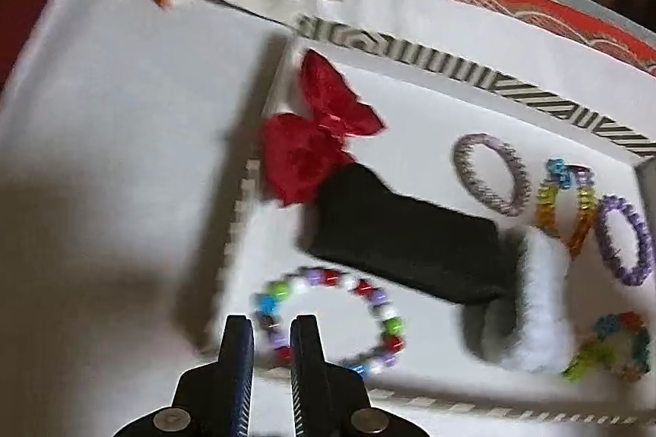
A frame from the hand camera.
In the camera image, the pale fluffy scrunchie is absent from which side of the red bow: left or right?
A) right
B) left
B
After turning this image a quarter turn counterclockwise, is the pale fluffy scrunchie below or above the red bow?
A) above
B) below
A
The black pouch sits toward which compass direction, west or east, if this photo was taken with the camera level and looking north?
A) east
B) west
A
